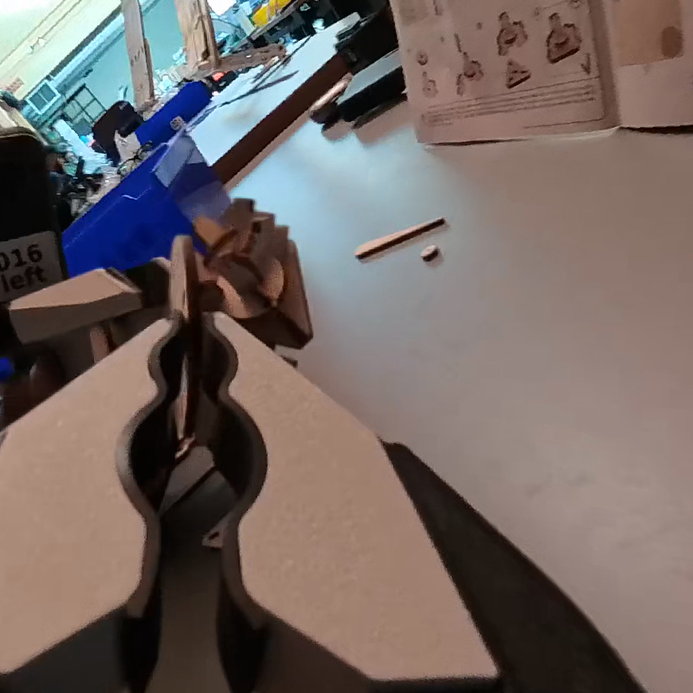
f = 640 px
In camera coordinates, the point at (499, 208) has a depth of 34.6 centimeters.
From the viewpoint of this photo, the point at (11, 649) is 5.8 centimeters away.
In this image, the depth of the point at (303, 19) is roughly 442.5 centimeters.
